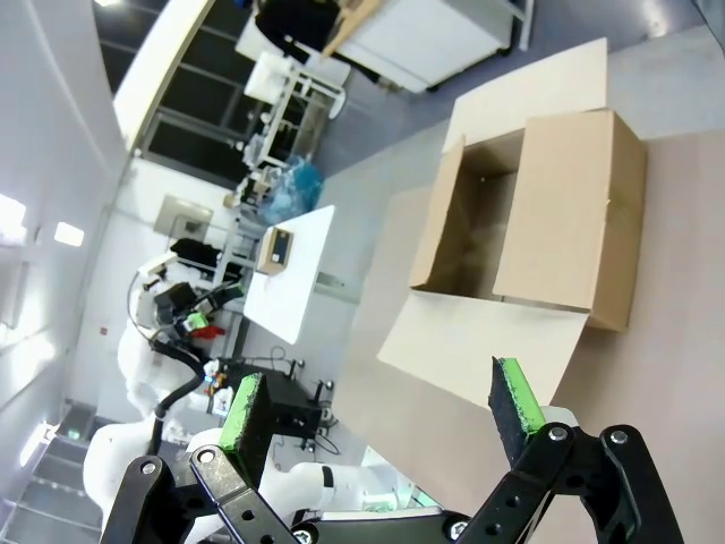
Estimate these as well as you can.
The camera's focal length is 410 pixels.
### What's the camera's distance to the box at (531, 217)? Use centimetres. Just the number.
45.8

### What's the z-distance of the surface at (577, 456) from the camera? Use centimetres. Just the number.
9.0

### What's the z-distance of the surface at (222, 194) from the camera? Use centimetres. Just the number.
468.5

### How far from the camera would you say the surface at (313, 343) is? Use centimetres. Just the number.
323.0

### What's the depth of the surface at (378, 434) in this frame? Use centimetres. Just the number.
81.6

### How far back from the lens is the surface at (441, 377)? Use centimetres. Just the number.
54.9

